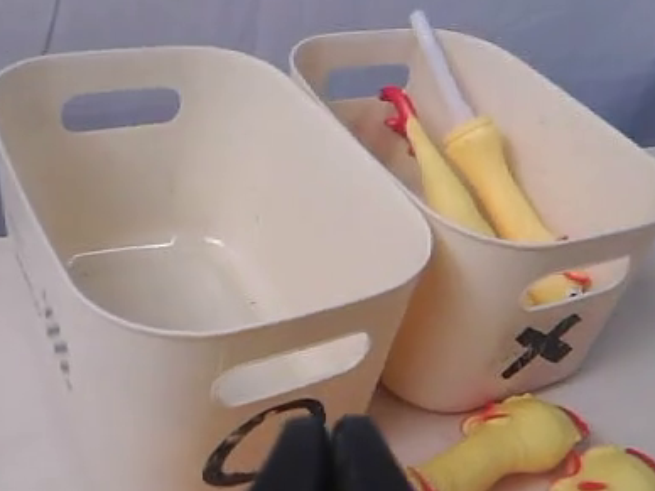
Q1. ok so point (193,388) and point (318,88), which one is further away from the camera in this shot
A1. point (318,88)

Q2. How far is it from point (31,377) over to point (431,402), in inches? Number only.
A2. 9.2

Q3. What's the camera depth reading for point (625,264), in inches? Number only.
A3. 18.8

